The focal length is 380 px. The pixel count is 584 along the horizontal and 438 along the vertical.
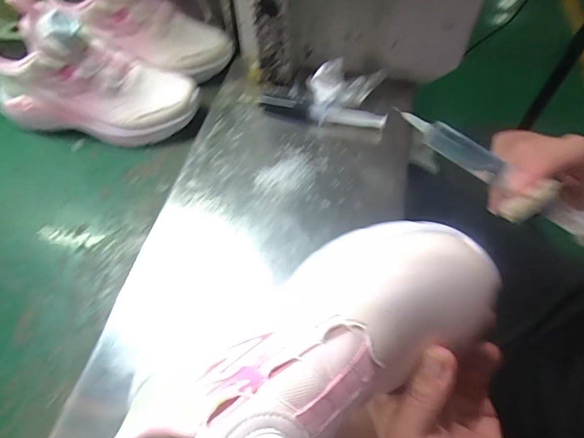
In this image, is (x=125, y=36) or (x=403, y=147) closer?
(x=403, y=147)

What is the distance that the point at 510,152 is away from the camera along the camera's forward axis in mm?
239

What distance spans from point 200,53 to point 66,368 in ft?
1.23

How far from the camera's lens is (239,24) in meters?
0.46

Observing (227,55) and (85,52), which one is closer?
(85,52)

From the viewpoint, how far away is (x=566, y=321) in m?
0.38

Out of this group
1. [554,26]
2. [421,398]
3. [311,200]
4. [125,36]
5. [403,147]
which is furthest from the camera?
[554,26]

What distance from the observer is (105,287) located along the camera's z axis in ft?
1.22

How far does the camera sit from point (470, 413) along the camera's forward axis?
0.23m

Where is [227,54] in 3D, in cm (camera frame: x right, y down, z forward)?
(-8.0, -20.4, 48.8)

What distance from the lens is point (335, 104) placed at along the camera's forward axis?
0.43 metres

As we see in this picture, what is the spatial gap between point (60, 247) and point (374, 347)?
1.131ft

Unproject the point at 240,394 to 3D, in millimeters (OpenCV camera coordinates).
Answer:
(-22, 77, 166)

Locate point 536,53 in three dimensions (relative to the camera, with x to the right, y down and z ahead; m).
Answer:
(0.699, -0.470, 1.075)

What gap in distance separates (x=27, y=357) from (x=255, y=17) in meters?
0.39

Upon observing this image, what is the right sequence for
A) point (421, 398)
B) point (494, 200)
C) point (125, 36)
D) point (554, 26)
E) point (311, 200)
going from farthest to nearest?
point (554, 26)
point (125, 36)
point (311, 200)
point (494, 200)
point (421, 398)

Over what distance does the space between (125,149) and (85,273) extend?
158mm

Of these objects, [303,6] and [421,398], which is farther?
[303,6]

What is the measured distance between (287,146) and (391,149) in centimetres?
11.8

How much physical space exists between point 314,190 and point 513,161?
0.20 metres

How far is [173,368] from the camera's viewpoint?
0.741 feet

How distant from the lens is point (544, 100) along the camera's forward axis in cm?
98.9

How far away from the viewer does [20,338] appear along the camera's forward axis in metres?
0.35
